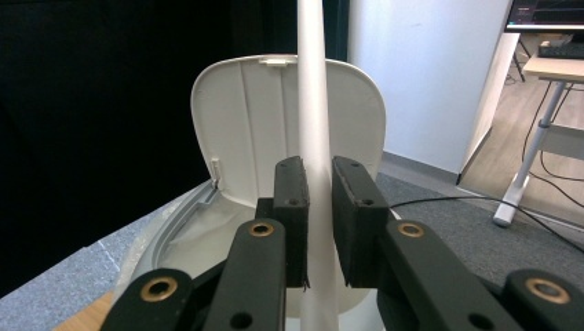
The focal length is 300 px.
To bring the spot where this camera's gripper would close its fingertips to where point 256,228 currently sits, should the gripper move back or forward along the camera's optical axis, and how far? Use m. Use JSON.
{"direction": "back", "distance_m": 0.040}

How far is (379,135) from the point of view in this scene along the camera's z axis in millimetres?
234

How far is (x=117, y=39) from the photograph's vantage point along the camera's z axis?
100.2cm

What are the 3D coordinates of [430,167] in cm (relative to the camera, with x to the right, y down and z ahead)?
(81.4, 1.5, 174.9)

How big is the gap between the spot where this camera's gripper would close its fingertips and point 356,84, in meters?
0.131

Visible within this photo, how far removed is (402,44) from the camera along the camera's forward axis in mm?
1543

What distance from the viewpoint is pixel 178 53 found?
1.163 m

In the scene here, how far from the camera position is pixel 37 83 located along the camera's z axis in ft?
2.951

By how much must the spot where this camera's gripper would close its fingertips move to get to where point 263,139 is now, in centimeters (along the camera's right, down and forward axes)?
(-3.3, -2.9, 15.4)

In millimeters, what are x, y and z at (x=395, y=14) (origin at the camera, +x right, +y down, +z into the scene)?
(525, -755, 1495)

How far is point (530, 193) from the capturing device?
1.595 metres

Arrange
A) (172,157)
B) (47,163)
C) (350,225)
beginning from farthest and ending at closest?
1. (172,157)
2. (47,163)
3. (350,225)

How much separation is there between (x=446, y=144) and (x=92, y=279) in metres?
1.863

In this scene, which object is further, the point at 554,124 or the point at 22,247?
the point at 554,124

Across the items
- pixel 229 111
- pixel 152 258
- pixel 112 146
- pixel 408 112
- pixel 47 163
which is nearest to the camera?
pixel 152 258

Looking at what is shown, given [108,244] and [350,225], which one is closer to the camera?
[350,225]

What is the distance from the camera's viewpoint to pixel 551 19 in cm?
123.7

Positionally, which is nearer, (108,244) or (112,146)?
(112,146)

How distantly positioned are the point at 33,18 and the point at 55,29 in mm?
51

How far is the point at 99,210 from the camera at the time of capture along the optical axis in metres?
1.181

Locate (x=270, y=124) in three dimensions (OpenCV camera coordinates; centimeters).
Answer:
(-1.8, -3.4, 25.6)

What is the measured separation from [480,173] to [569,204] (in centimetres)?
41.9

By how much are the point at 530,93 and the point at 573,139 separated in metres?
1.818

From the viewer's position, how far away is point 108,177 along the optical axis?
3.788 ft

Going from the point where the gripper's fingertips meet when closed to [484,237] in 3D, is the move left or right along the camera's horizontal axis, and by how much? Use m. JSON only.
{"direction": "right", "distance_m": 0.870}

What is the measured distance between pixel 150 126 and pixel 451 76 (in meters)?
1.409

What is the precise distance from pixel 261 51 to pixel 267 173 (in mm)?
1295
